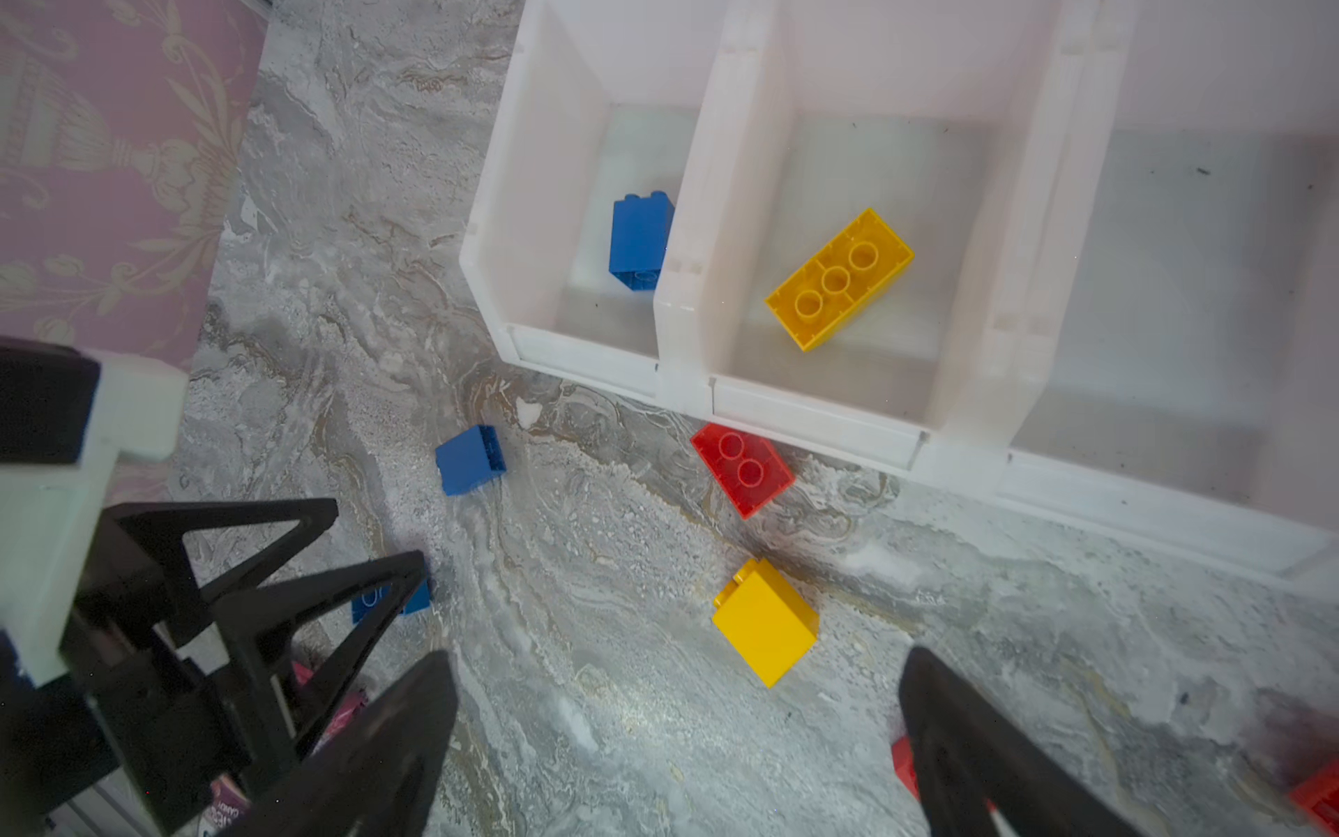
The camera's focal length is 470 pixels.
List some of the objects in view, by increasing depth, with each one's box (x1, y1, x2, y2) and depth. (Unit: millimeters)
white divided storage bin: [461, 0, 1339, 598], 211 mm
yellow toy block: [713, 559, 819, 688], 220 mm
yellow toy block: [766, 209, 915, 352], 229 mm
red toy block: [692, 424, 794, 519], 240 mm
blue toy block: [609, 191, 674, 291], 256 mm
blue toy block: [436, 425, 506, 496], 303 mm

